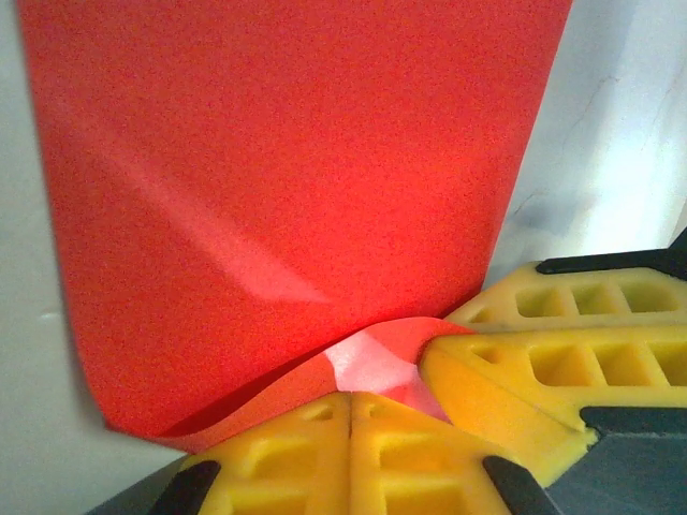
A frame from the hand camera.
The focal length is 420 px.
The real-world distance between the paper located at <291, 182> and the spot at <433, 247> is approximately 4.5 centimetres.
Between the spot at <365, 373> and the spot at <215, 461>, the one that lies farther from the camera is the spot at <365, 373>.
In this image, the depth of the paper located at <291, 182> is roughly 6.2 centimetres.
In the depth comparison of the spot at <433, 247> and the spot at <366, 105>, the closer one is the spot at <366, 105>.
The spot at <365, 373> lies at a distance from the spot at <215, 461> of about 3.7 centimetres.
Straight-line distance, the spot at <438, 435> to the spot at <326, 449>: 1.9 centimetres.
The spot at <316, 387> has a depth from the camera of 8.2 centimetres.
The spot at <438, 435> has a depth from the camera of 7.0 centimetres.
